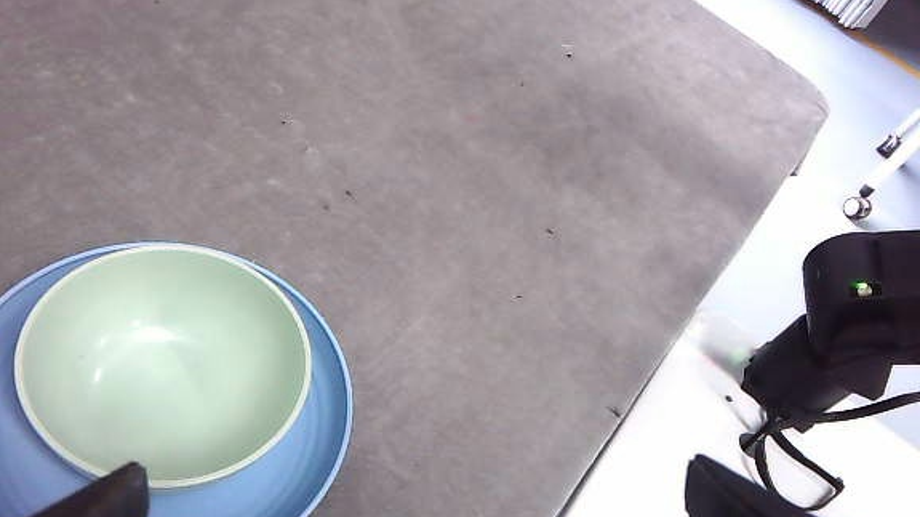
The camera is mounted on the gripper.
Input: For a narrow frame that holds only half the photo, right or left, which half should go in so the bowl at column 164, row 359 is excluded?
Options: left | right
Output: right
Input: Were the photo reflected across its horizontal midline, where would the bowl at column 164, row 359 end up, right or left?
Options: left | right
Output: left
